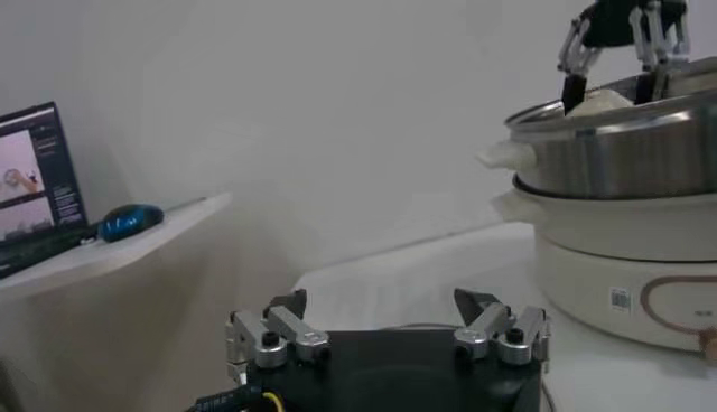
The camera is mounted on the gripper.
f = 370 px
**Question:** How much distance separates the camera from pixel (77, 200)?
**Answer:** 67.9 centimeters

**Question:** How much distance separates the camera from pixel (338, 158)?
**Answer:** 71.9 centimeters

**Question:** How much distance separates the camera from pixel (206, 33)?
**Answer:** 68.0 centimeters

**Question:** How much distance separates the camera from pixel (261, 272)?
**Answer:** 78.7 centimeters

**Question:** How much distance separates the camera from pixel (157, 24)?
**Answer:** 68.2 centimeters

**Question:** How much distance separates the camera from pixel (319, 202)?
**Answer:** 74.3 centimeters

